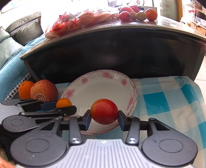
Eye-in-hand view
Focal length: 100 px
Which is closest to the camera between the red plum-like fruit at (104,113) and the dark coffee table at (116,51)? The red plum-like fruit.
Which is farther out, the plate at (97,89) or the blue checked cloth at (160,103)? The plate.
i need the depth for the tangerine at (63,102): 175 mm.
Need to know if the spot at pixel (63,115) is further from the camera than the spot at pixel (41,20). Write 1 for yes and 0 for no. 0
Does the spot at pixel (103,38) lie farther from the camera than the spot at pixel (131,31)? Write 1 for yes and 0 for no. 1
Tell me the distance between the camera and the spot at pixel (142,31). 153 mm.
